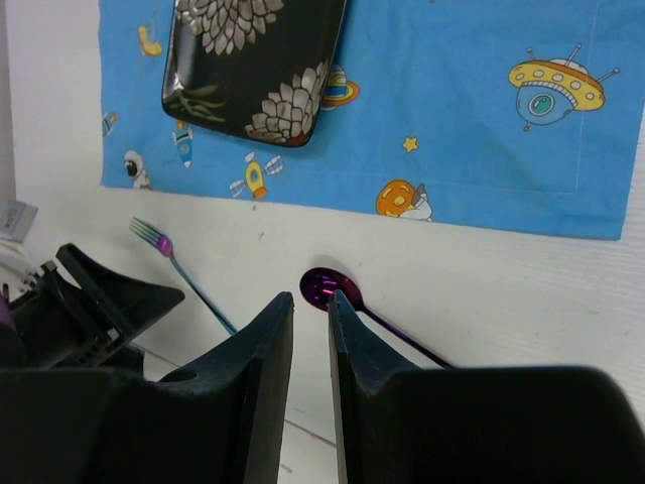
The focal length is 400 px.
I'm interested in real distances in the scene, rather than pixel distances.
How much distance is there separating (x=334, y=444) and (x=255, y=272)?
18.0cm

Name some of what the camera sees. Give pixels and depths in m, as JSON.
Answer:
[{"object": "mat", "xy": [474, 132], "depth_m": 0.274}]

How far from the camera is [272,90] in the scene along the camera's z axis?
1.149ft

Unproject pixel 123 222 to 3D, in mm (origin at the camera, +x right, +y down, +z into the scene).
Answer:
(-259, -29, 510)

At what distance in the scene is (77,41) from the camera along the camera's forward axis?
51.6cm

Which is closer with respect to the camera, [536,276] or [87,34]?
[536,276]

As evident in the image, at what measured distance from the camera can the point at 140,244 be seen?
49.6cm

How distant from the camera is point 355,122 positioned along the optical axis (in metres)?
0.32

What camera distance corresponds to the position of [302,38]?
1.076 feet

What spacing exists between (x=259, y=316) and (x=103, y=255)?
0.52m

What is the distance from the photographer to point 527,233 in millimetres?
265

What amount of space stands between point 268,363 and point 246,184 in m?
0.33

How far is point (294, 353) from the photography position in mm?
385

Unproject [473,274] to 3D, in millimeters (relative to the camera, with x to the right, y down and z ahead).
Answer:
(108, 22, 288)

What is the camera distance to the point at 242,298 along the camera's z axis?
413 mm

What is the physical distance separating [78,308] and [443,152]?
1.059ft

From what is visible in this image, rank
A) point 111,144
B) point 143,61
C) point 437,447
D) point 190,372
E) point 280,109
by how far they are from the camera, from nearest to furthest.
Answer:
point 437,447, point 190,372, point 280,109, point 143,61, point 111,144

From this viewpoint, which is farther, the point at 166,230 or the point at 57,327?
the point at 166,230
